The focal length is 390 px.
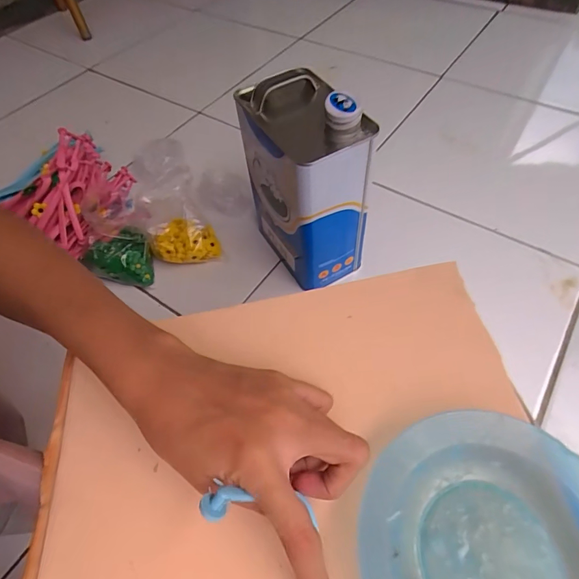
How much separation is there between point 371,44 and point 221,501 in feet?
3.822

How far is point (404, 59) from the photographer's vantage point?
1083 millimetres

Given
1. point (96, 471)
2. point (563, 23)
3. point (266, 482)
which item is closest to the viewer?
point (266, 482)

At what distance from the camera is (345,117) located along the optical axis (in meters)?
0.379

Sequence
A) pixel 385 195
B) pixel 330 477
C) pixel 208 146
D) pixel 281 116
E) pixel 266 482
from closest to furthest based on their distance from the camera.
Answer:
pixel 266 482 → pixel 330 477 → pixel 281 116 → pixel 385 195 → pixel 208 146

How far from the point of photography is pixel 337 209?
1.495 ft

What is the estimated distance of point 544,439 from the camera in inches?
8.15

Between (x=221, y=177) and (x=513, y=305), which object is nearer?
(x=513, y=305)

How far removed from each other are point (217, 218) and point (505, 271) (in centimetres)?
47.4

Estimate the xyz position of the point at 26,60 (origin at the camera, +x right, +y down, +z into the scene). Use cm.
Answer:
(-68.3, -59.7, 98.8)

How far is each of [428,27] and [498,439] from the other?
1.166 meters

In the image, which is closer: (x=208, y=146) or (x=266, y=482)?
(x=266, y=482)

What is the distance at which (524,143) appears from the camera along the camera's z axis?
1381 millimetres

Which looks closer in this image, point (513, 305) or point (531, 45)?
point (513, 305)

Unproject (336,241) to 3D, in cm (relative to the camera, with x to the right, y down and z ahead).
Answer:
(6.3, -6.6, 52.3)

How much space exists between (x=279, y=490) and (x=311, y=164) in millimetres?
299

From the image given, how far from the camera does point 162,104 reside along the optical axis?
34.28 inches

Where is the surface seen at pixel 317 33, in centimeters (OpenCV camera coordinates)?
(7.2, -66.7, 98.3)

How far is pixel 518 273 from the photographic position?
58.0cm

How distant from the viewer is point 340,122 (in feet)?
1.258

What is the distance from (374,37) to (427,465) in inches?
44.25

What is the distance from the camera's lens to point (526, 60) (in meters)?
1.044

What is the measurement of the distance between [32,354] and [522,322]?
70.2cm
